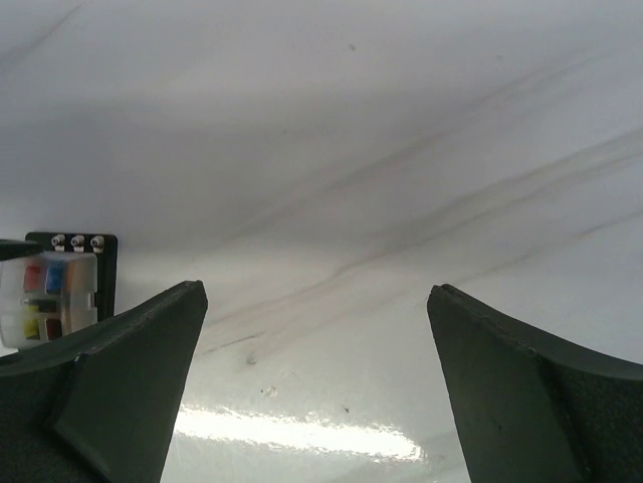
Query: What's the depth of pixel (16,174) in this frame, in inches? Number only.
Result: 11.2
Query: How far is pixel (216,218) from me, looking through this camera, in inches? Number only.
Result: 10.2
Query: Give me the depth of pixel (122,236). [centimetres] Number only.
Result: 26.8
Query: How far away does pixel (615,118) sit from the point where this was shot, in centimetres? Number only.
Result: 22.2
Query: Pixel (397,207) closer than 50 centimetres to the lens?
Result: Yes.
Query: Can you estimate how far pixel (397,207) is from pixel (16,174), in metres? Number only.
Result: 0.273
